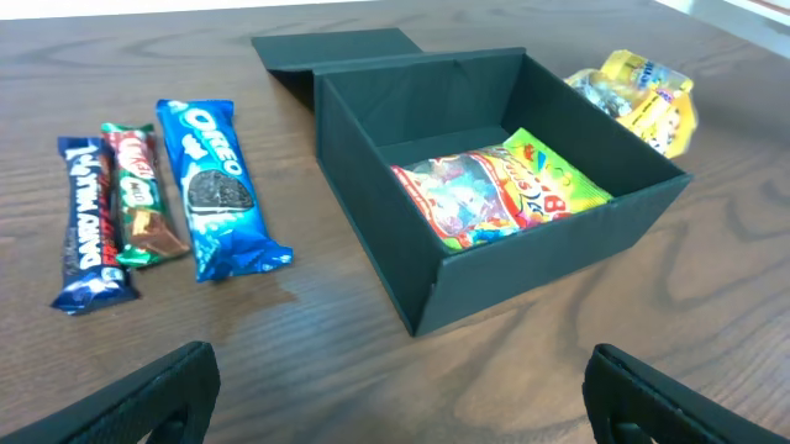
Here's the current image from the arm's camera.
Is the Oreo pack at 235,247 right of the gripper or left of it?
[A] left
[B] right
A
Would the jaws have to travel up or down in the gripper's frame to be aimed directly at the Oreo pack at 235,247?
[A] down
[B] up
A
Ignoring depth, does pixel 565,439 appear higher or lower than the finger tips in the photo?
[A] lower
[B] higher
A
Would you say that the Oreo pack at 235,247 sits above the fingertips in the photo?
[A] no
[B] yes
B
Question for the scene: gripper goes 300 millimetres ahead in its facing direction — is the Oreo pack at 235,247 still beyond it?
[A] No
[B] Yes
A
